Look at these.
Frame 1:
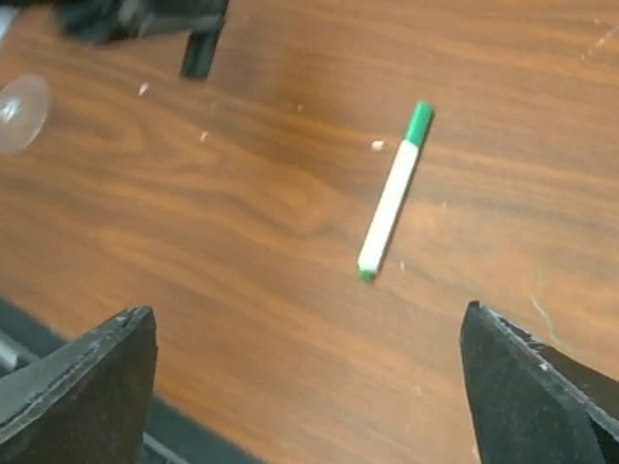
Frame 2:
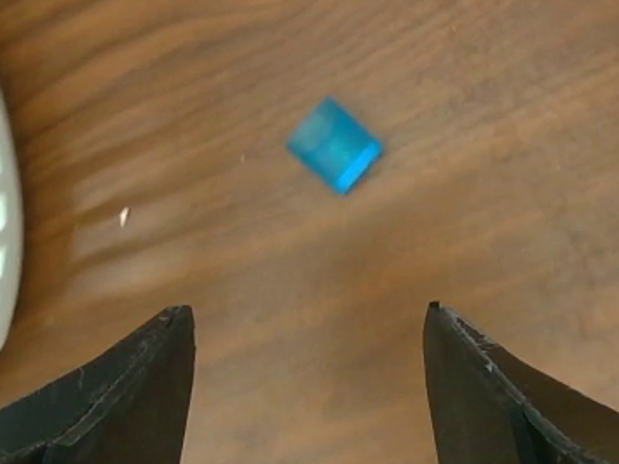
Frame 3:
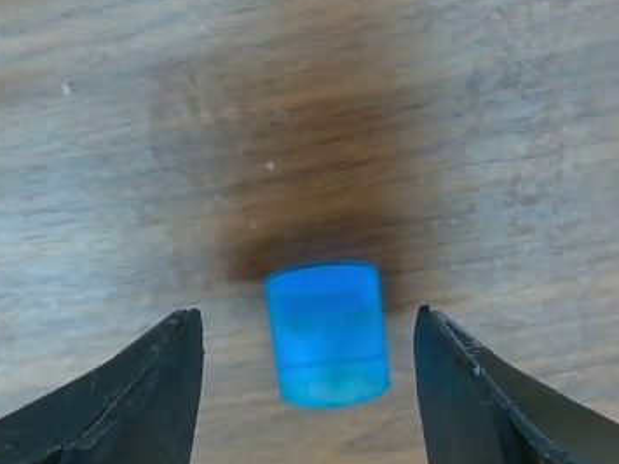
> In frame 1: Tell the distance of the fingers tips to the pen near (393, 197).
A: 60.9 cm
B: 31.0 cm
B
